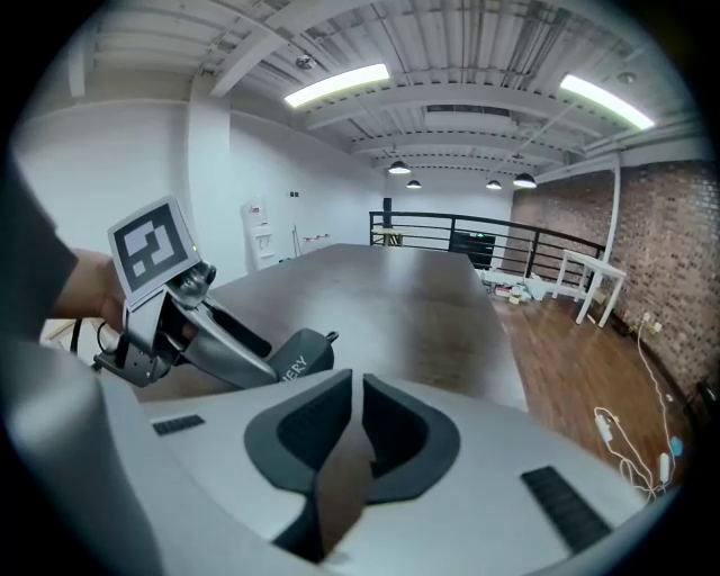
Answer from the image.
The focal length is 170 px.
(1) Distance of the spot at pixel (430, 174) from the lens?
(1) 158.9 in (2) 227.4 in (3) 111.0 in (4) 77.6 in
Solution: (2)
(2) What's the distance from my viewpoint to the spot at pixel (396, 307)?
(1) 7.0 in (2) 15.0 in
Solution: (2)
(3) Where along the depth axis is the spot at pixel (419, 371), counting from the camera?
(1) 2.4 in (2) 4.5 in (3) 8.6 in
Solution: (3)
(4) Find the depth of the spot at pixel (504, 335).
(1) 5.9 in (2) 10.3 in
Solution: (2)
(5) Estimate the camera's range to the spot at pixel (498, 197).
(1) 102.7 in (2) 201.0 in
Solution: (2)
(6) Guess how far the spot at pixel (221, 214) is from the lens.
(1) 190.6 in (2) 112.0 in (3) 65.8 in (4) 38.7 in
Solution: (3)
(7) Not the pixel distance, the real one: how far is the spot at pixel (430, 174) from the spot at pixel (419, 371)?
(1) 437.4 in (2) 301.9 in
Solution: (2)
